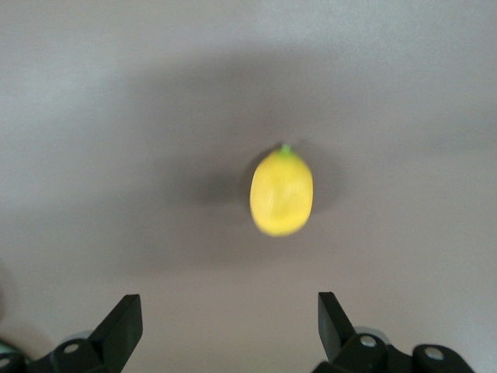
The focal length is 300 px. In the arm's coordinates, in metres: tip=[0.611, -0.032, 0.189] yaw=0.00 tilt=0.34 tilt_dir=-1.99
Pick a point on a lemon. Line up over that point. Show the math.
Lemon: at (282, 182)
Where the gripper would land: (257, 194)
Gap right in the picture ≈ 0.023 m
Gap up in the picture ≈ 0.013 m
Picture right, in the arm's axes = (cos(yaw), sin(yaw)) = (cos(0.00), sin(0.00)) = (1.000, 0.000)
Picture up, in the arm's axes = (-sin(yaw), cos(yaw)) = (0.000, 1.000)
Move = gap right × picture right + gap up × picture up = 0.023 × (1.000, 0.000) + 0.013 × (0.000, 1.000) = (0.023, 0.013) m
New position = tip + move = (0.611, -0.032) + (0.023, 0.013) = (0.634, -0.019) m
Distance to move = √(0.023² + 0.013²) = 0.026 m
Lined up to begin with (within 0.02 m)? 0.026 ≥ 0.02, so no
